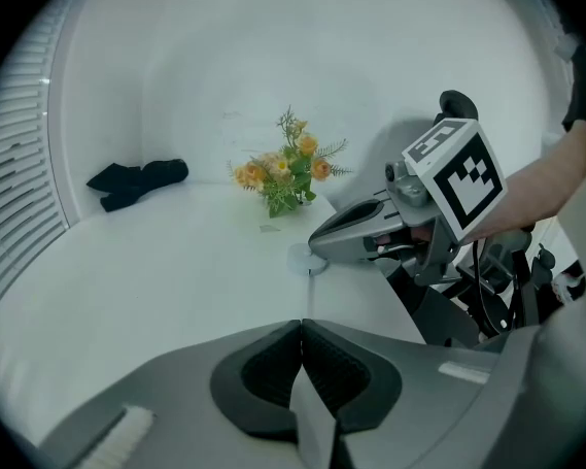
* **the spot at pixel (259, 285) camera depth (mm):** 154
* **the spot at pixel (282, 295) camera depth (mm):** 147
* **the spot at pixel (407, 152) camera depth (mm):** 127
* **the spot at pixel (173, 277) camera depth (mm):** 142
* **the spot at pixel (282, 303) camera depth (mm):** 138
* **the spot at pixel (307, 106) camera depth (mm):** 367
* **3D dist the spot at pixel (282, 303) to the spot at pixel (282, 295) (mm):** 10
